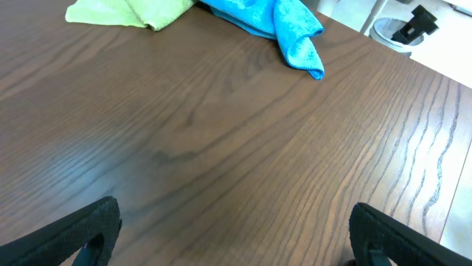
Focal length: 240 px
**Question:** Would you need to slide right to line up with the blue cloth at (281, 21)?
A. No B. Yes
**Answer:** B

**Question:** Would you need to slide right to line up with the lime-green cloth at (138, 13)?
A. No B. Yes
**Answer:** A

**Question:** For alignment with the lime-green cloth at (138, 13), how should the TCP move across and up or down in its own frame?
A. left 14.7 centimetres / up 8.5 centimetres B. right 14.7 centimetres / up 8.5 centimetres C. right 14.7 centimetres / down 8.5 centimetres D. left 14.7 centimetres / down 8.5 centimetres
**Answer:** A

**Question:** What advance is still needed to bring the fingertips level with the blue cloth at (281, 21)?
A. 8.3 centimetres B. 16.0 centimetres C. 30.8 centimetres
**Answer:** C

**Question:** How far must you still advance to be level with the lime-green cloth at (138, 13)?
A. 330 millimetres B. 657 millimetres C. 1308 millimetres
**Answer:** A

